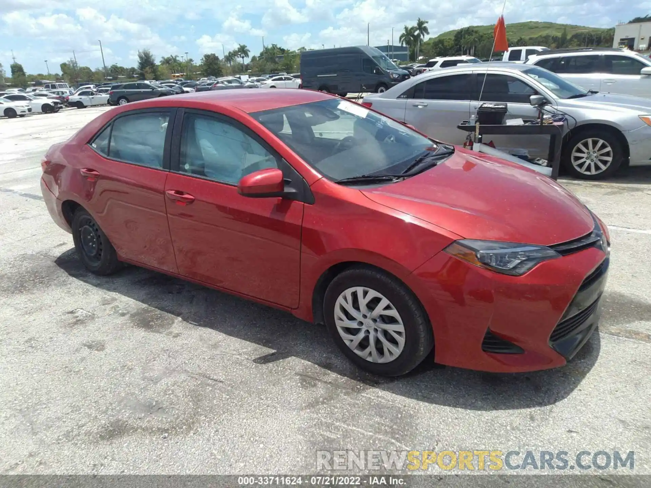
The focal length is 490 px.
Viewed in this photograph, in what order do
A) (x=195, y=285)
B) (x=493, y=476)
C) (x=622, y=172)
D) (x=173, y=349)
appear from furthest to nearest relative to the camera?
(x=622, y=172) → (x=195, y=285) → (x=173, y=349) → (x=493, y=476)

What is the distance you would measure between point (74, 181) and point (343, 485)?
347 cm

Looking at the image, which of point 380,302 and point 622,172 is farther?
point 622,172

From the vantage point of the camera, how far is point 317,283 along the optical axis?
9.64 feet

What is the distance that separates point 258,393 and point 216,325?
0.92m

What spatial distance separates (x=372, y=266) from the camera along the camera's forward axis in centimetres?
268

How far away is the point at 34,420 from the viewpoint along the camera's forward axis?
2.73m

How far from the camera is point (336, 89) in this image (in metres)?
24.3

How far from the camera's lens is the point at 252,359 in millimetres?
3164

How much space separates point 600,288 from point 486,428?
1.01 meters

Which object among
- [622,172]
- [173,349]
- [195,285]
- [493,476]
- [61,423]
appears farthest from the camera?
[622,172]

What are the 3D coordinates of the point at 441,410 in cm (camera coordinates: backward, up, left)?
(-261, -90, -63)

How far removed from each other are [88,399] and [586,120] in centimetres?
664

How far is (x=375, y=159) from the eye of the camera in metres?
3.30

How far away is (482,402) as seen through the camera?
2664 mm

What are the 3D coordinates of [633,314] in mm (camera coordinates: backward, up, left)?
(-3420, -495, -2169)

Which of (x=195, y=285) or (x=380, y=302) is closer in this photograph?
(x=380, y=302)

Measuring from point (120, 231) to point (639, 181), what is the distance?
21.8 feet

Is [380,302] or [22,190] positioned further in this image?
[22,190]

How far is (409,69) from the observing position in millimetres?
36875

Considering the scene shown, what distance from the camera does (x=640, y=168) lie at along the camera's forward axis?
7516 mm

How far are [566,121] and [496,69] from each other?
1.41 metres

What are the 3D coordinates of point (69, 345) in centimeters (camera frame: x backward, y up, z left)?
(-346, -72, 182)
